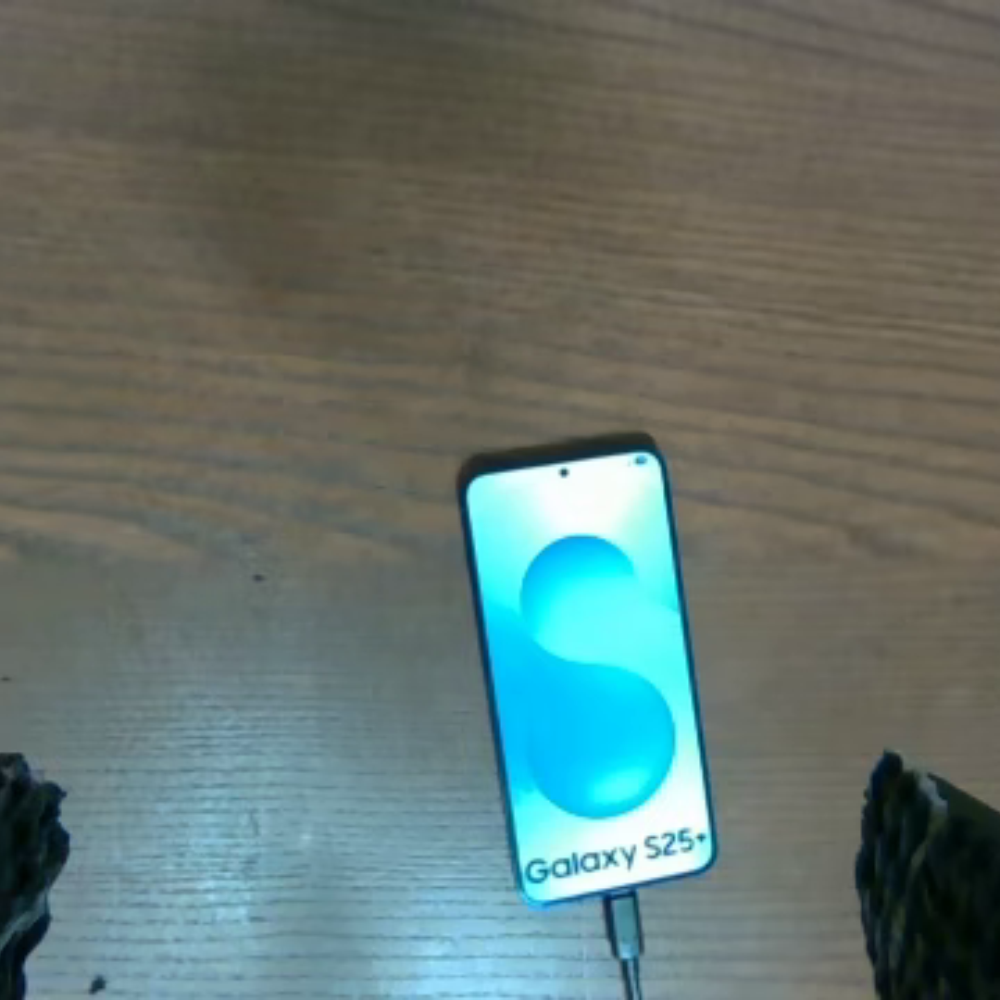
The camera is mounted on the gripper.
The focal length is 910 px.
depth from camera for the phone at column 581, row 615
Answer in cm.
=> 31.9cm from the camera.
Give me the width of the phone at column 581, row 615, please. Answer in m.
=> The phone at column 581, row 615: about 0.074m.
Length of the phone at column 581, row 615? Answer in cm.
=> Looks like 15.9cm.
